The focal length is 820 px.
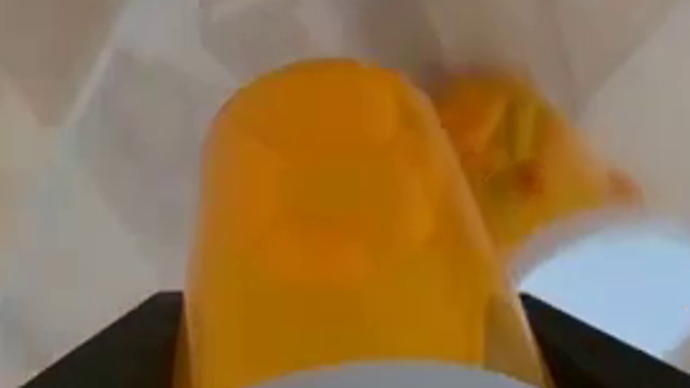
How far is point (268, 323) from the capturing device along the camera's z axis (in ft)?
0.279

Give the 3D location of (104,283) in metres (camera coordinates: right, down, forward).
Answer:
(-0.069, 0.026, 0.231)

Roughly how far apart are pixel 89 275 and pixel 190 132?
5.5 cm

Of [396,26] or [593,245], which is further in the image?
[396,26]

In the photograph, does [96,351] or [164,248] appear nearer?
[96,351]

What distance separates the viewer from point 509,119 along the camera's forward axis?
0.196 m

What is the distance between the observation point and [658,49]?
0.726ft

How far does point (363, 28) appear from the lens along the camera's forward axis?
0.660ft

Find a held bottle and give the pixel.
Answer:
(341, 240)

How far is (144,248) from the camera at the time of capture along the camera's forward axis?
0.227 m

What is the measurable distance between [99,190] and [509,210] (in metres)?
0.108

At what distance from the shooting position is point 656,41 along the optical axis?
0.722ft

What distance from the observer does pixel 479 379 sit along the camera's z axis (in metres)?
0.070

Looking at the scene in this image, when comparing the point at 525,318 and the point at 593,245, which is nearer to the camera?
the point at 525,318

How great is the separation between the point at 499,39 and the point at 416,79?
0.075 feet

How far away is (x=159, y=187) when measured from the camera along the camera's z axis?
21.6 cm

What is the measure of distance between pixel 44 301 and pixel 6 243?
0.075 feet

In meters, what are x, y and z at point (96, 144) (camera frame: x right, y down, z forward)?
(-0.063, -0.013, 0.205)
